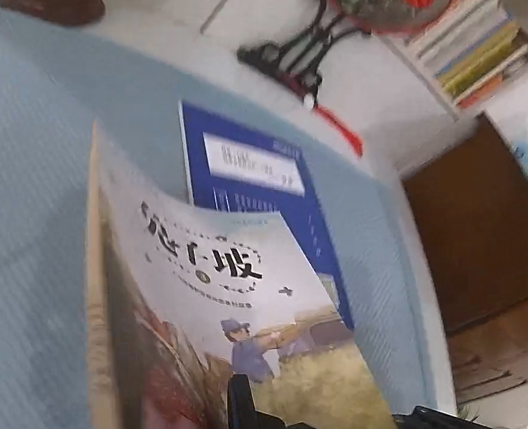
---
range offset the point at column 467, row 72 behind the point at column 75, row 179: 397 mm.
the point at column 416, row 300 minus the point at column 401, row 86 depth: -146 mm.
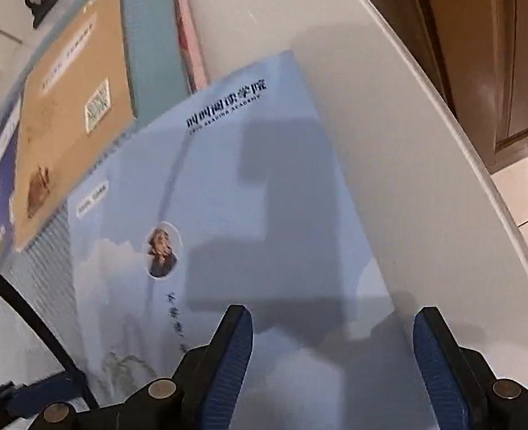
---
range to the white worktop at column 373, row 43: 147 mm.
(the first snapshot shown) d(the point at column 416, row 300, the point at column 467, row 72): 487 mm.
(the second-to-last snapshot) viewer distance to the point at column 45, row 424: 135 mm.
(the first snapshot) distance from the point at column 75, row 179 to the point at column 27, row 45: 172 mm.
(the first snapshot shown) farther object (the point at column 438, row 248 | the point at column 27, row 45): The point at column 438, row 248.
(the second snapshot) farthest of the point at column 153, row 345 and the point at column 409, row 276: The point at column 153, row 345.
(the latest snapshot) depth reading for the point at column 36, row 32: 460 mm.
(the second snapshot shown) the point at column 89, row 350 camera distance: 199 mm.
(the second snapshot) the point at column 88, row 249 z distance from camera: 213 mm.
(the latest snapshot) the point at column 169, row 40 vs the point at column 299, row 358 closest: The point at column 299, row 358.
